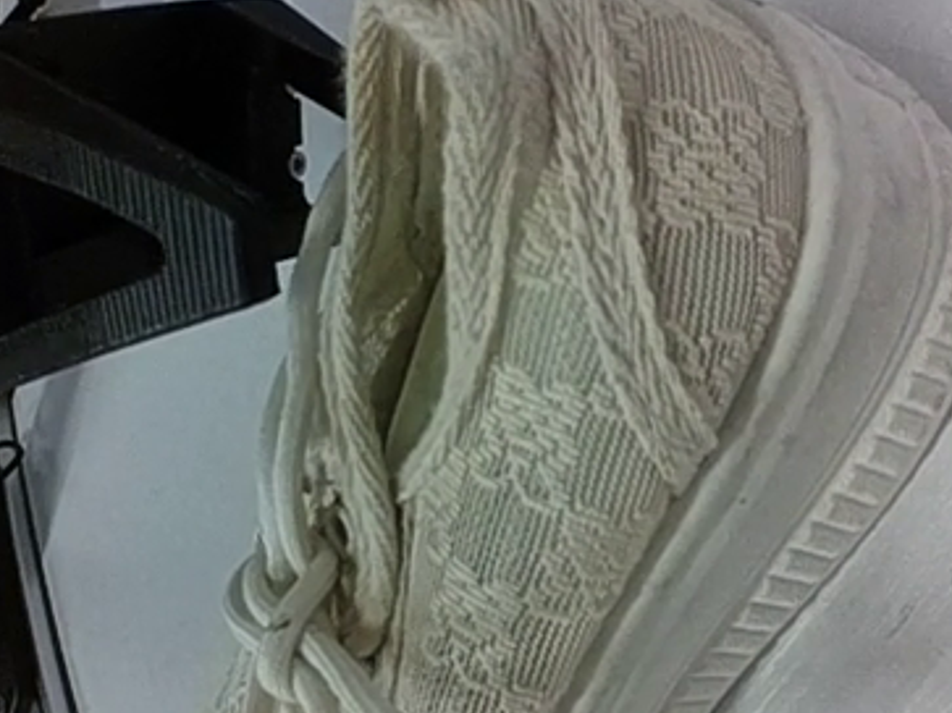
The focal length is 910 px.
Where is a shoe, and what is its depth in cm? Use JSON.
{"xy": [641, 279], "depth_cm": 9.3}
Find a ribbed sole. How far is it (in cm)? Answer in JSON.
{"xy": [845, 402], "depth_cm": 10.9}
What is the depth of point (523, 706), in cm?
10.9
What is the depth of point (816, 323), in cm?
10.0
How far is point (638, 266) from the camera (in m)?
0.093
